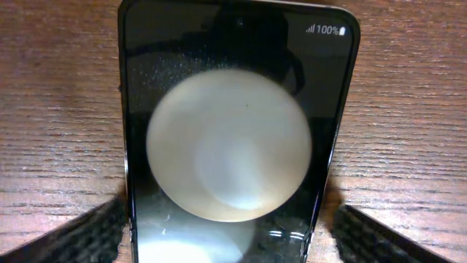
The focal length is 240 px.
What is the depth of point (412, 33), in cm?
7.8
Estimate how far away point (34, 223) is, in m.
0.100
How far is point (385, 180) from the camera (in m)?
0.093
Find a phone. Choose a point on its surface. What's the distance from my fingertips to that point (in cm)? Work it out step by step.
Where the fingertips would meet: pixel (231, 216), depth: about 9.5 cm
Phone: pixel (289, 41), depth: about 7.5 cm
Forward = object depth - fingertip depth = 7.5 - 9.5 = -2.0 cm
Right of the fingertips: about 1.8 cm
Down from the fingertips: about -6.2 cm
Distance = sqrt(forward^2 + right^2 + down^2) = sqrt((-2.0)^2 + 1.8^2 + (-6.2)^2) = 6.8 cm
